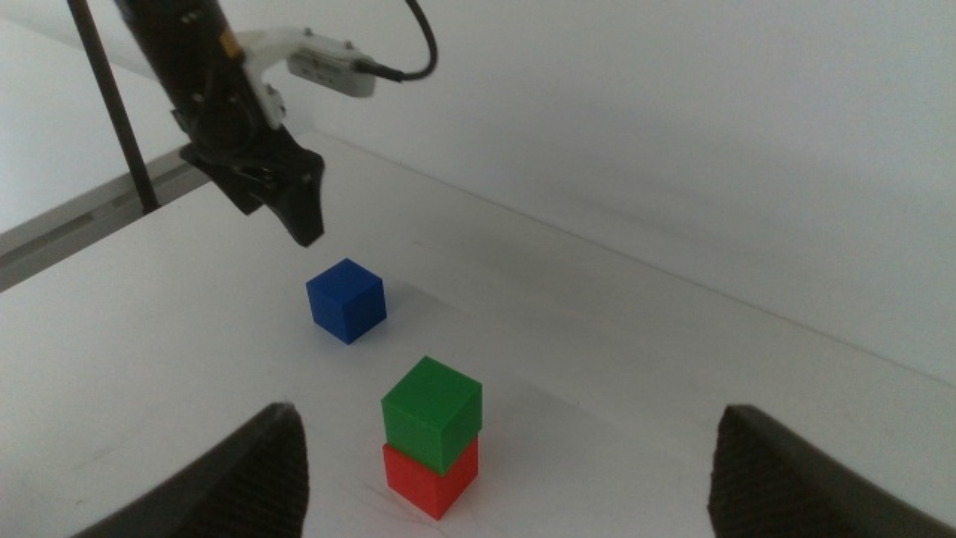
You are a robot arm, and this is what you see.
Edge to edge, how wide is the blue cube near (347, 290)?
77 millimetres.

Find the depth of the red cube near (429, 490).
485 millimetres.

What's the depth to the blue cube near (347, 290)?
610 millimetres.

